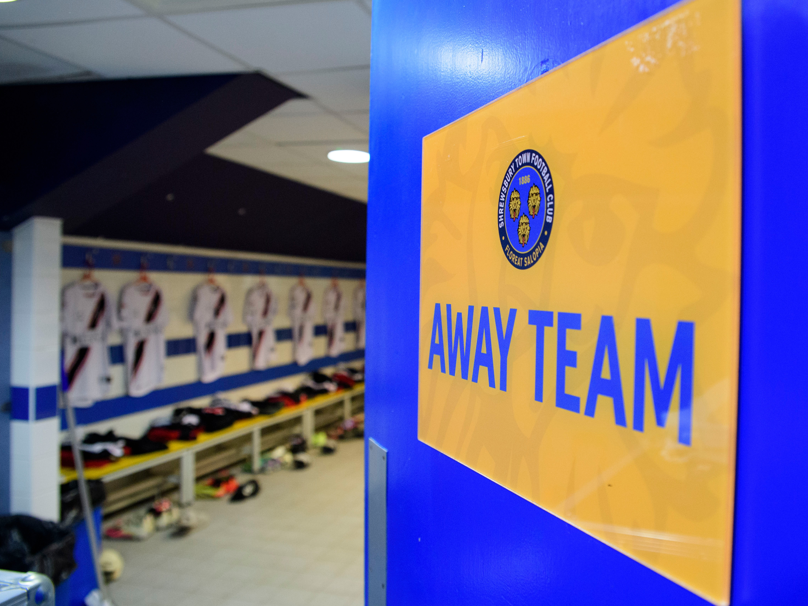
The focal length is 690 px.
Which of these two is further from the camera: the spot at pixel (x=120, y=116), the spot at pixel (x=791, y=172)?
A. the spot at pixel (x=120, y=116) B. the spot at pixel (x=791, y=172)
A.
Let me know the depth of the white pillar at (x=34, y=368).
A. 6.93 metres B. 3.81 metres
B.
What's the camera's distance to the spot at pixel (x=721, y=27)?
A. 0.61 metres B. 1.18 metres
B.
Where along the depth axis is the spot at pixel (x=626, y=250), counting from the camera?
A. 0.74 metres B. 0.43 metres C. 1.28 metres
C.
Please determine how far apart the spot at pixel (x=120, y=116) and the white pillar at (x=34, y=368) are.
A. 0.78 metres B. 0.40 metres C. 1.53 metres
C.
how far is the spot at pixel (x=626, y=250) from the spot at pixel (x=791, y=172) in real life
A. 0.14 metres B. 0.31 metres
B.
